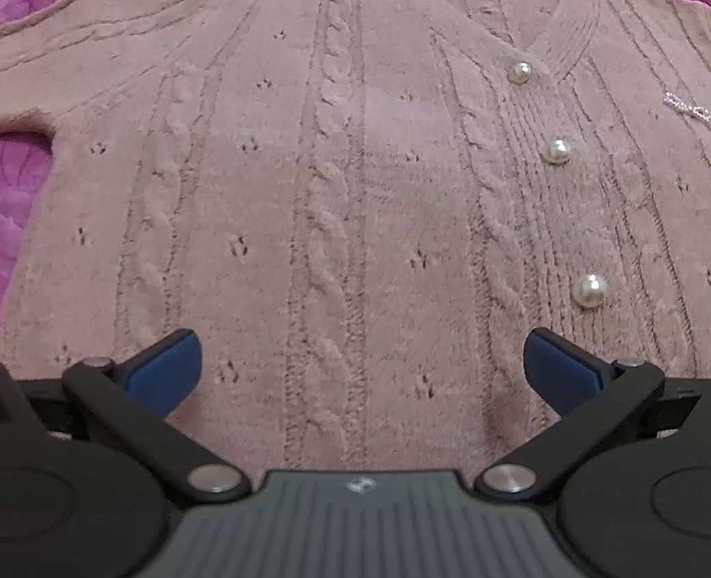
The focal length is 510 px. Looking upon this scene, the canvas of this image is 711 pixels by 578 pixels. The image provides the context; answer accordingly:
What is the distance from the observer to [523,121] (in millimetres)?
224

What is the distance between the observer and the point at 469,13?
27.8 centimetres

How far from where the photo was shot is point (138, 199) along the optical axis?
0.20m

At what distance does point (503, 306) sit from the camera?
0.18 m

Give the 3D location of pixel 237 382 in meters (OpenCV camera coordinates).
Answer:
(-0.041, 0.033, 0.172)

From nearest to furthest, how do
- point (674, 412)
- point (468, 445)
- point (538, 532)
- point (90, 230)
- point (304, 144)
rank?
point (538, 532) → point (674, 412) → point (468, 445) → point (90, 230) → point (304, 144)

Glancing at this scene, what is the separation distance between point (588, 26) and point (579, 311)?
0.22 m

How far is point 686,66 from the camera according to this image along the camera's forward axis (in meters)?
0.26

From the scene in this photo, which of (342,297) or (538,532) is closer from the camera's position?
(538,532)

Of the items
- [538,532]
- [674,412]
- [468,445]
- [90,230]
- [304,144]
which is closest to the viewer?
[538,532]

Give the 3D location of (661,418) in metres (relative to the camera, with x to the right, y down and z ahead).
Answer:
(0.060, 0.028, 0.085)

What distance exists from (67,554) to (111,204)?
0.583 ft

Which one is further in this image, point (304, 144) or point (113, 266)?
point (304, 144)

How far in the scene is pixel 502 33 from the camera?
26.9cm

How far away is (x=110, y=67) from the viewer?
0.24m

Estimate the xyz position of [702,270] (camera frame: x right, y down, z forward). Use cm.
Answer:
(15.4, -0.2, 18.6)

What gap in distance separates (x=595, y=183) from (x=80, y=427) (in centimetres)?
20.7

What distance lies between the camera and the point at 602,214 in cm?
19.3

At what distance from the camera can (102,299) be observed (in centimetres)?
17.8

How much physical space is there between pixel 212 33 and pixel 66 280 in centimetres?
17.2

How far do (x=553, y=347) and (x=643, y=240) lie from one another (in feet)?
0.35

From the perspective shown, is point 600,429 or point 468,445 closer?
point 600,429

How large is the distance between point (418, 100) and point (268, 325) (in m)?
0.13
